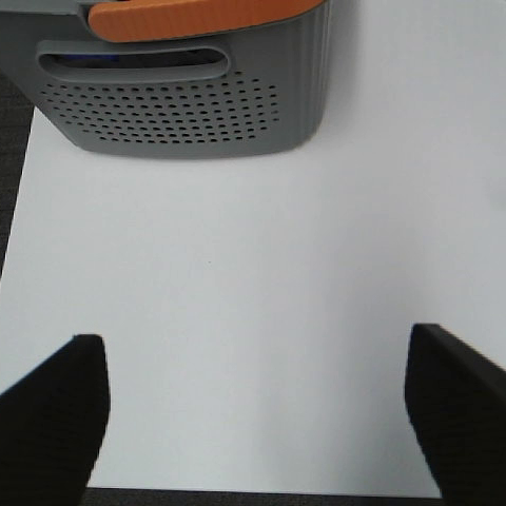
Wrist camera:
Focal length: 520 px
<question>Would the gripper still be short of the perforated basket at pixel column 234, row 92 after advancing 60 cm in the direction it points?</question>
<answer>No</answer>
